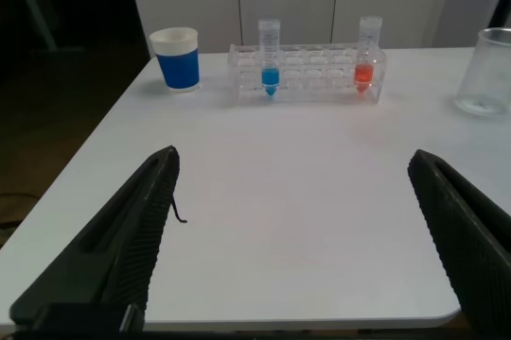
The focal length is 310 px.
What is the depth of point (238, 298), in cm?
25.5
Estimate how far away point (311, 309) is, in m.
0.247
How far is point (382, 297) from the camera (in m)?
0.252
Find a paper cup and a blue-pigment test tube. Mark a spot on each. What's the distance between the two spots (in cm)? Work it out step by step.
Paper cup: pixel (181, 75), depth ~ 51.6 cm
Blue-pigment test tube: pixel (269, 25), depth ~ 44.0 cm
Gap in the image plane ~ 15.6 cm
Depth gap = 51.6 - 44.0 = 7.6 cm
Distance = sqrt(gap in the image plane**2 + depth gap**2) = sqrt(15.6**2 + 7.6**2) = 17.4 cm
